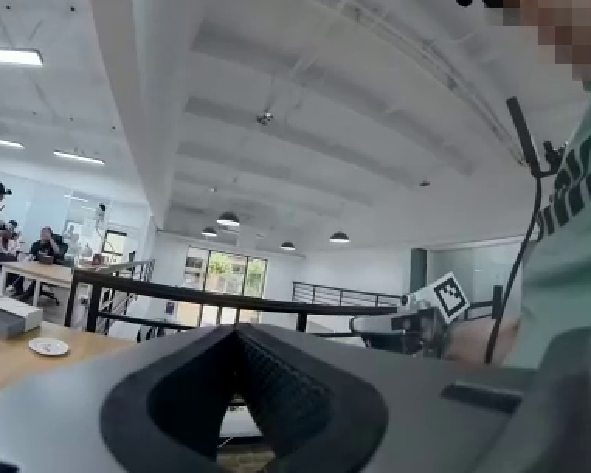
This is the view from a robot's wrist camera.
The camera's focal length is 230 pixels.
Could you estimate how far the point at x=225, y=207 is from the camera?
(A) 1.94 m
(B) 1.08 m
(C) 3.49 m
(D) 6.27 m

(D)

What's the depth to the point at x=365, y=255?
(A) 3.22 m
(B) 7.06 m

(B)

does the point at x=132, y=199 sit closer to the lens than the point at x=393, y=64 does
(A) Yes
(B) No

(B)

Which object lies further away from the lens, the point at x=355, y=276 or the point at x=202, y=146?
(A) the point at x=202, y=146
(B) the point at x=355, y=276

(B)

Say the depth of the point at x=297, y=295.
(A) 7.00 m
(B) 4.29 m
(C) 11.43 m
(D) 2.63 m

(A)

